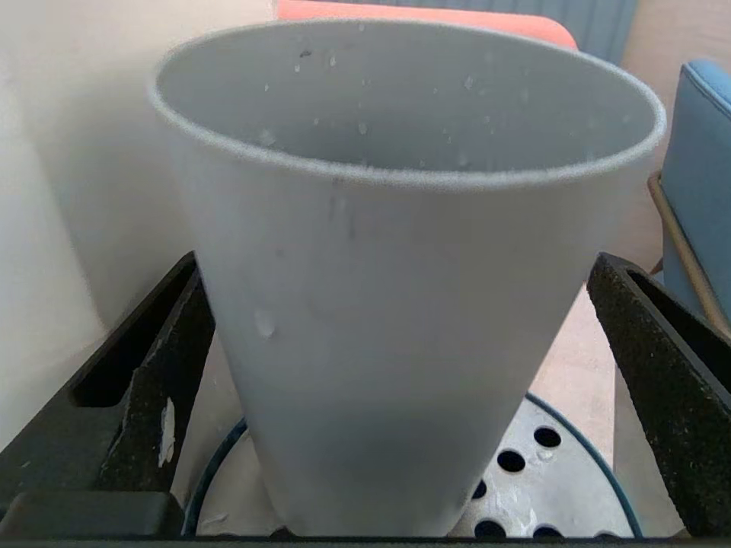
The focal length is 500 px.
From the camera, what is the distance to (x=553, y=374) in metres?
0.261

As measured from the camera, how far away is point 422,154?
4.78 inches

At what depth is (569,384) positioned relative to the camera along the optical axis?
0.255 meters

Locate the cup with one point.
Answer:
(400, 304)

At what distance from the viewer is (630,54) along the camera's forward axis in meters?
0.905

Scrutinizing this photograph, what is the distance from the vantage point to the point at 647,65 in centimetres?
90.5

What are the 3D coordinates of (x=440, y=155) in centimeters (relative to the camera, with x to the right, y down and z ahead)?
(1.8, -2.9, 12.0)

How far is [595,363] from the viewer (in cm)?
26.6

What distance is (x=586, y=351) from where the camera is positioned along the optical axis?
0.899 feet

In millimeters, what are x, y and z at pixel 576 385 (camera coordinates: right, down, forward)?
(108, 58, 254)

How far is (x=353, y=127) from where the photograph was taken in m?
0.119
